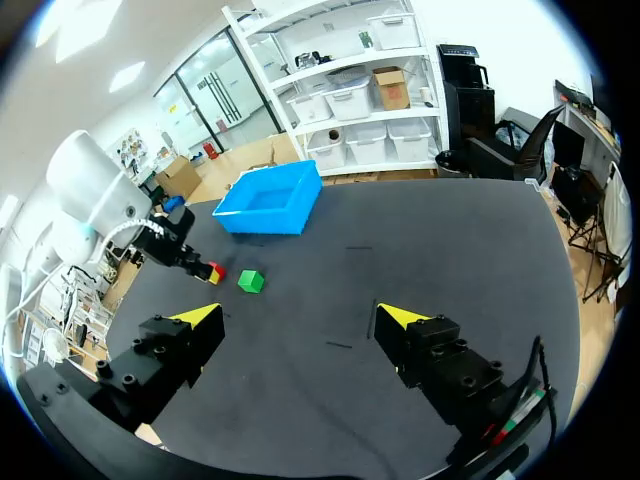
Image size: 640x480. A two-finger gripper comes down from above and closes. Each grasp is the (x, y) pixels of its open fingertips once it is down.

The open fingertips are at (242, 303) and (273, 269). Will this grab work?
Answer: Yes

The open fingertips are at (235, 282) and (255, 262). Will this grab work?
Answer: No

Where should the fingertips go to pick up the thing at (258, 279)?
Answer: [[242, 293], [264, 272]]

